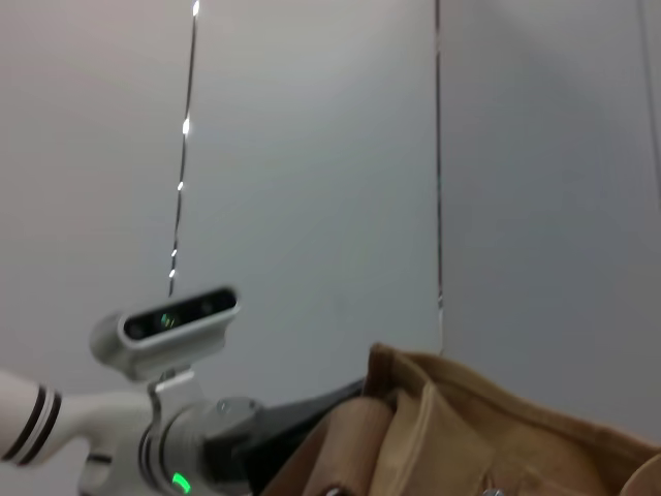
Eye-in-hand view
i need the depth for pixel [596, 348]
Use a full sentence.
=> Pixel [596, 348] appears at a camera distance of 25.0 in.
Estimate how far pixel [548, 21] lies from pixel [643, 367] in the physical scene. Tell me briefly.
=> Straight-line distance, pixel [643, 367] to pixel [548, 21]: 15.0 in.
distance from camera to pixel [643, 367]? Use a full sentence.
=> The camera is separated from pixel [643, 367] by 22.2 in.
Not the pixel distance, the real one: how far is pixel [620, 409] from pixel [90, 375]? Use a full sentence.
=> Between pixel [620, 409] and pixel [90, 375], the distance is 23.6 in.
